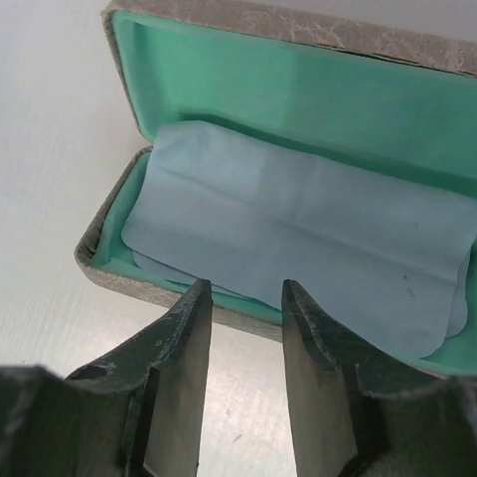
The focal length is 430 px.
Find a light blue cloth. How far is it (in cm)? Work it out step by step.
Pixel: (257, 214)
Opposite edges: (141, 190), (457, 284)
Apparent size = sqrt((457 - 141)^2 + (284 - 190)^2) = 330 px
Physical size: about 14.0 cm
Distance = focal length * physical size / apparent size = 430 * 14.0 / 330 = 18.2 cm
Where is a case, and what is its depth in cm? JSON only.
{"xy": [468, 118], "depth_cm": 14.0}
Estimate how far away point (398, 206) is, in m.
0.175
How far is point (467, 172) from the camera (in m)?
0.160
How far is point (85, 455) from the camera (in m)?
0.041
